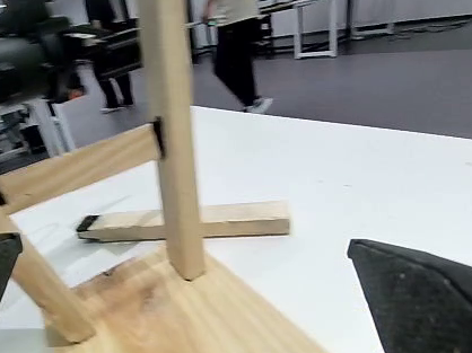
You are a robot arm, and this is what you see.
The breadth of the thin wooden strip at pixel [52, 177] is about 2.3 cm.
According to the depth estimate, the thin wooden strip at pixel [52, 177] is 22.1 cm from the camera.
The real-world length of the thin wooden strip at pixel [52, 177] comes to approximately 10.4 cm.
